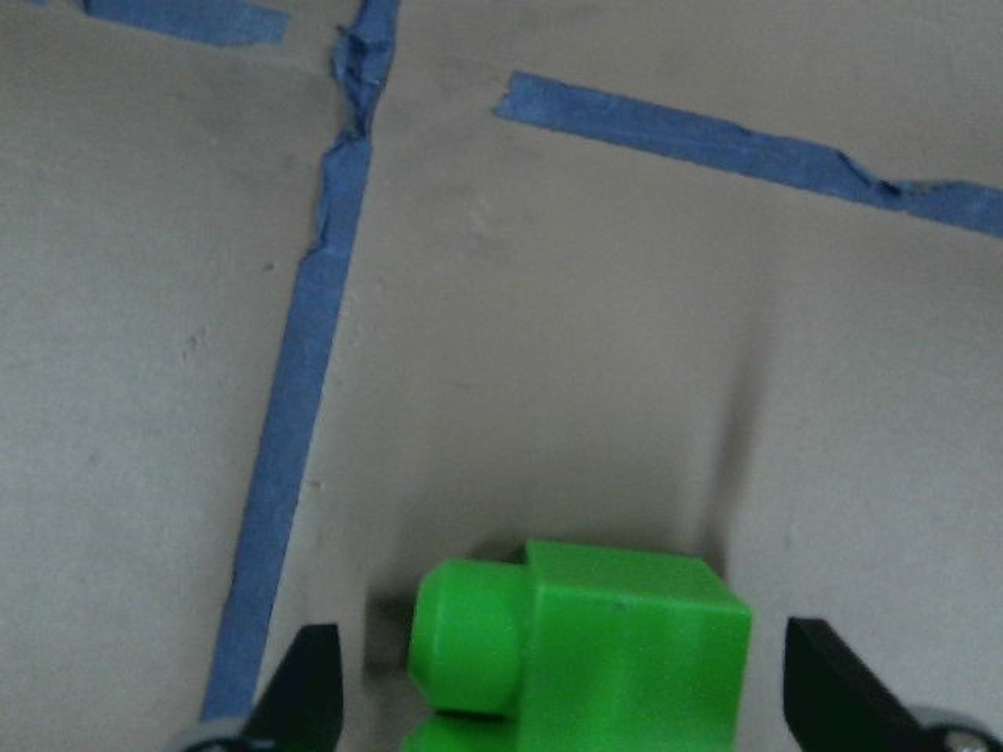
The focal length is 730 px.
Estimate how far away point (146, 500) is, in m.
0.152
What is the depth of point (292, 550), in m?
0.154
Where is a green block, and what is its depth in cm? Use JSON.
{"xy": [583, 649], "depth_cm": 12.3}
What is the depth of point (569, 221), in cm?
15.3
